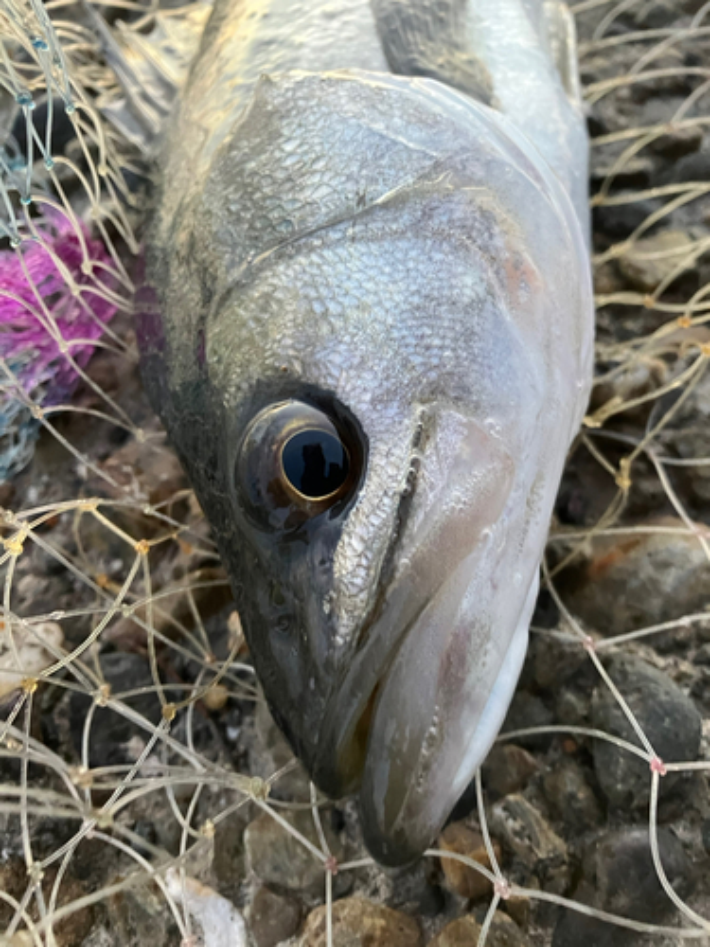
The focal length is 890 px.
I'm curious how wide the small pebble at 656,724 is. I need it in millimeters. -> A grasp on the small pebble at 656,724 requires a jaw opening of about 21 millimeters.
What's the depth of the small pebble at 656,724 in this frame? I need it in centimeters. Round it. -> Looking through the camera, the small pebble at 656,724 is about 17 centimeters away.
